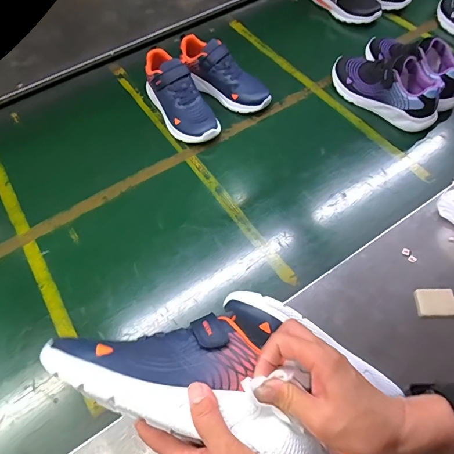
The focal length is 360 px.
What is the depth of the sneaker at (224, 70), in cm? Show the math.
Opposite edges: (182, 37), (257, 112)
Actual size across the view ≈ 23.7 cm
Apparent size = √((257 - 182)² + (112 - 37)²) = 106 px
Distance = focal length · actual size / apparent size = 360 · 23.7 / 106 = 80.5 cm
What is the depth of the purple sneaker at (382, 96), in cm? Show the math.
Opposite edges: (334, 62), (438, 117)
Actual size across the view ≈ 25.7 cm
Apparent size = √((438 - 334)² + (117 - 62)²) = 118 px
Distance = focal length · actual size / apparent size = 360 · 25.7 / 118 = 78.4 cm
